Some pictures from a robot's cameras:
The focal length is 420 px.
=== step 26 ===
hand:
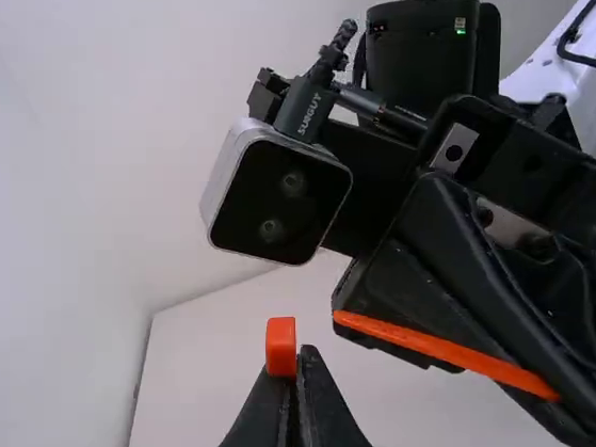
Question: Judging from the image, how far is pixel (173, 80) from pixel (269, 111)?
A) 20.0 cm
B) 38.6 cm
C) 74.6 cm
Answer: C)

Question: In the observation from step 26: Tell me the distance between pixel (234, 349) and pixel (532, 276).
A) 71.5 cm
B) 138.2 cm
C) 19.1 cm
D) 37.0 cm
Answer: A)

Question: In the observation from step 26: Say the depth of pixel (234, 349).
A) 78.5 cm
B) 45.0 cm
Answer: A)

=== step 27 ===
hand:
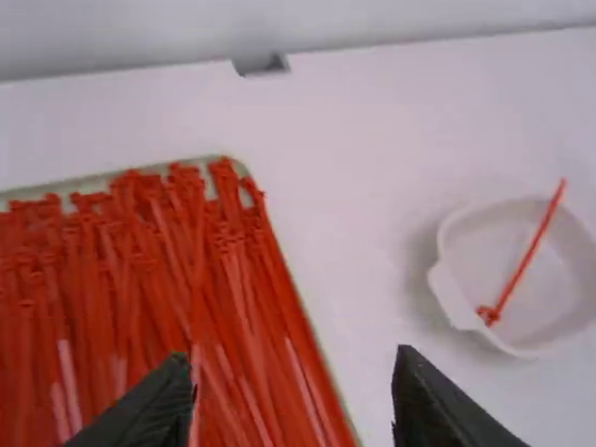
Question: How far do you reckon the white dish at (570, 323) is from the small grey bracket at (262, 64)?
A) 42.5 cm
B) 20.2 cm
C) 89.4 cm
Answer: A)

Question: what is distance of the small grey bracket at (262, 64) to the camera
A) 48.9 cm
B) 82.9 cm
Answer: A)

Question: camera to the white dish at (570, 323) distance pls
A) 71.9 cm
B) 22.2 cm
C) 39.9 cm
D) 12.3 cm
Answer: C)

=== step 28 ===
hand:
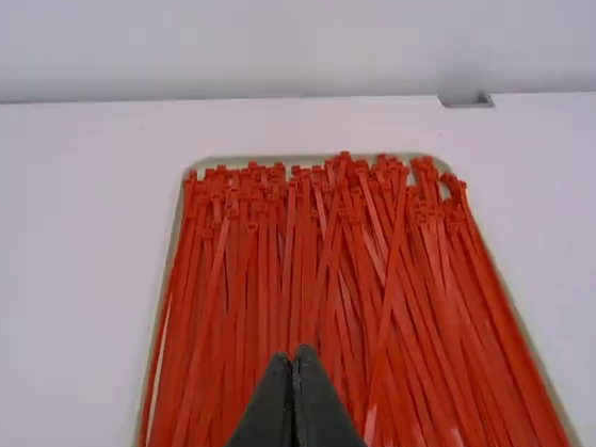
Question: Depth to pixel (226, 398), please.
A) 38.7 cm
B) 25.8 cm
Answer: B)

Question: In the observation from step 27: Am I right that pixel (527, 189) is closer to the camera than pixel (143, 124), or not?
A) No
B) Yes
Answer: A)

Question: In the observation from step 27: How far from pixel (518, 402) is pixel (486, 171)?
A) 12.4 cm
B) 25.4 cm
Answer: B)

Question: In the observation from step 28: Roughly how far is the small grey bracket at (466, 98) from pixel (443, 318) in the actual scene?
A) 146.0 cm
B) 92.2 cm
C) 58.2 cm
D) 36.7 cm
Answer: D)

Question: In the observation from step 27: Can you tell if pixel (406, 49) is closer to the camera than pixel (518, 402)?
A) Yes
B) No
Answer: B)

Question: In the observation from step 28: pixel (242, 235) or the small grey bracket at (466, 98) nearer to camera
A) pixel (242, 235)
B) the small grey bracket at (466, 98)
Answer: A)

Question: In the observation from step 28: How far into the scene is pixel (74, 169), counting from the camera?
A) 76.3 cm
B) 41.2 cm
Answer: B)

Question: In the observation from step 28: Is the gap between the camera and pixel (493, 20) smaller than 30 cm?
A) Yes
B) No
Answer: B)

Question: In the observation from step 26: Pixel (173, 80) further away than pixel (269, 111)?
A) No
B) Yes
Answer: B)

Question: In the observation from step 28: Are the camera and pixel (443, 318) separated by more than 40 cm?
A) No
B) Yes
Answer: A)

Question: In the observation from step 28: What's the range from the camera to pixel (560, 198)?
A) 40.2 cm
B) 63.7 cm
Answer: A)

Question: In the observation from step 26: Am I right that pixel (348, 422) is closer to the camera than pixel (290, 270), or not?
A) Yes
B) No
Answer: A)

